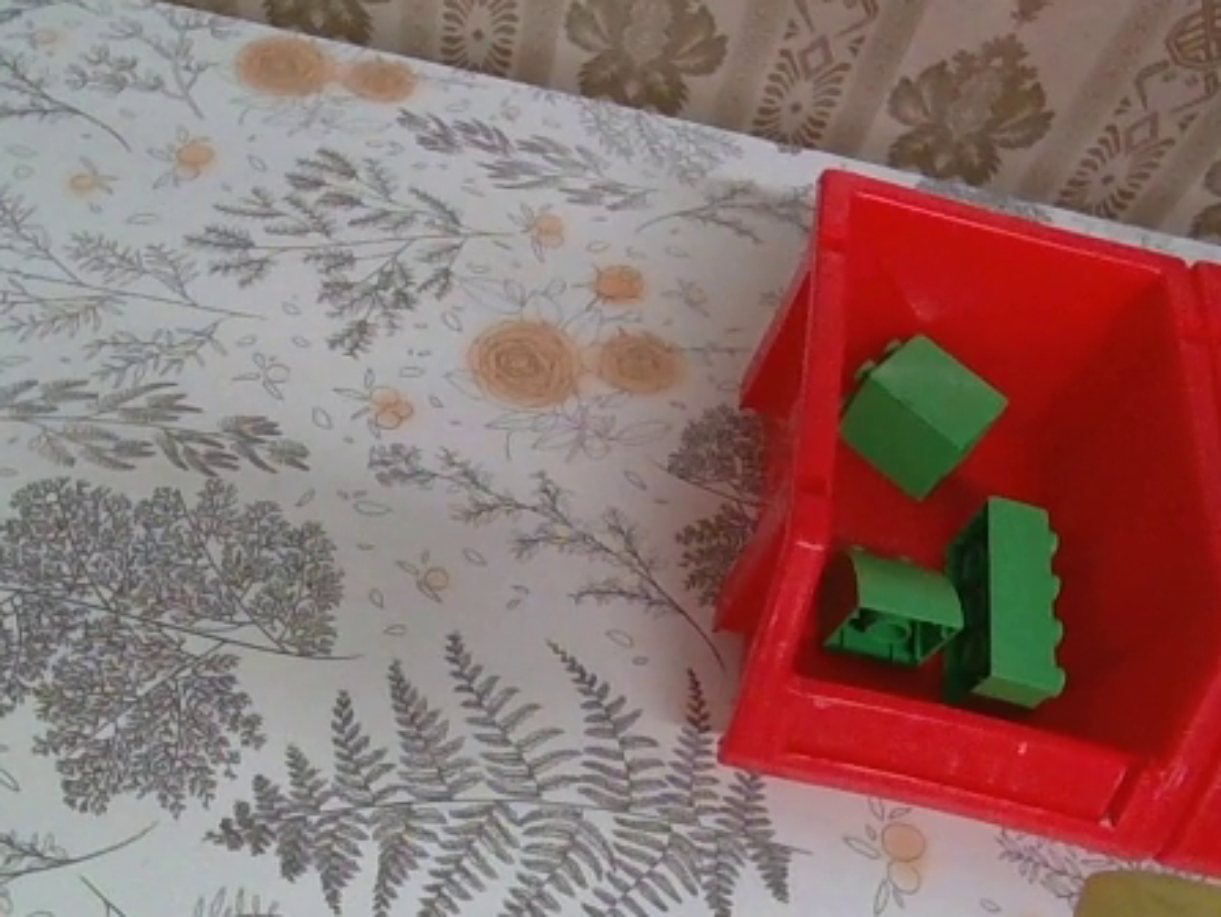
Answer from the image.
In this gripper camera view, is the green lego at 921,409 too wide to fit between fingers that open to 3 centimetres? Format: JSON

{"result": true}

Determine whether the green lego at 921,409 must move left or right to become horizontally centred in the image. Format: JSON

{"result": "left"}

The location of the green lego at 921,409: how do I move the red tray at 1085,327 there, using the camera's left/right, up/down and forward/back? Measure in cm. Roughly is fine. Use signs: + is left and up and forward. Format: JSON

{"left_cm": 5, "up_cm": -3, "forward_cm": 0}

